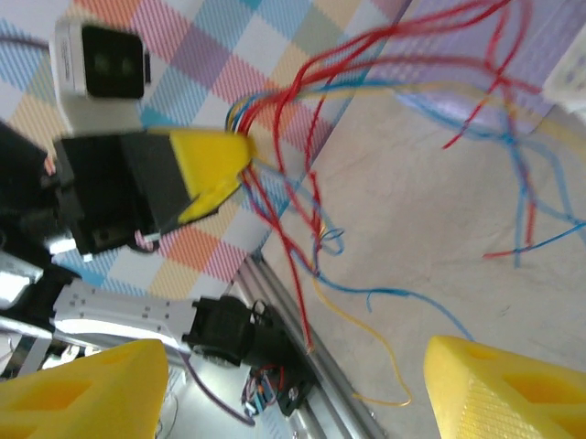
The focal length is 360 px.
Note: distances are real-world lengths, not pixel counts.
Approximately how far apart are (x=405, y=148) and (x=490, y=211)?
0.637 ft

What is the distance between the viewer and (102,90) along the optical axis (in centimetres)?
20.6

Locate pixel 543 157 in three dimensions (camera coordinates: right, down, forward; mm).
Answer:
(247, -61, 346)

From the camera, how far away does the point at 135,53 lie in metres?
0.22

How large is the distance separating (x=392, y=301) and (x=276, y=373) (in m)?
0.21

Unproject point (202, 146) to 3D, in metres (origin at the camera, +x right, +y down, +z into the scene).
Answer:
(-0.044, -0.038, 0.183)

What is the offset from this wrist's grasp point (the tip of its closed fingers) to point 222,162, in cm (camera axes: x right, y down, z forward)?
(-3.6, -6.5, 9.4)

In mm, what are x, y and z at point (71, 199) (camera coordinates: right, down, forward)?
(-116, -11, 191)

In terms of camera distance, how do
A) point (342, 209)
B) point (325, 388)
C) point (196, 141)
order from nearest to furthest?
1. point (196, 141)
2. point (325, 388)
3. point (342, 209)

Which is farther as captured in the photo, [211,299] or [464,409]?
[211,299]

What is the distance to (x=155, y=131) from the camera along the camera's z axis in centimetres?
19.3

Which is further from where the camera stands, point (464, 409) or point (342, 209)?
point (342, 209)

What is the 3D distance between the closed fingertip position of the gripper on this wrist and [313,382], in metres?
0.41

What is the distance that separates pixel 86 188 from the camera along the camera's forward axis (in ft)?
0.63

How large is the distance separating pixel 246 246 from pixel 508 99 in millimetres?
608

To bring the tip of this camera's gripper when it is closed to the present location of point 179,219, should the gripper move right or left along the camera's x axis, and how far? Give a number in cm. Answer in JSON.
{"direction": "left", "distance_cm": 6.3}

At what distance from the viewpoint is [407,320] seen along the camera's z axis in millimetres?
392

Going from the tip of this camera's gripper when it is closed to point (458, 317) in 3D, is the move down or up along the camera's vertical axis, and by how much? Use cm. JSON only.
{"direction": "down", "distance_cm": 5.9}

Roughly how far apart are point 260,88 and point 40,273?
563 mm

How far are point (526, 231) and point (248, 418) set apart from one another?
451mm

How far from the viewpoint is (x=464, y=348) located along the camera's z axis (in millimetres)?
80

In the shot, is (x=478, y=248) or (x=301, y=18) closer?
(x=478, y=248)

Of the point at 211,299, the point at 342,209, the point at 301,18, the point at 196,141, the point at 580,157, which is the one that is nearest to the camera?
the point at 196,141

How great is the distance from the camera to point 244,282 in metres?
0.78

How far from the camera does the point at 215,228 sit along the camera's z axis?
793mm

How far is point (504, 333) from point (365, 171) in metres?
0.34

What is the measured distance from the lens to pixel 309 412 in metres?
0.45
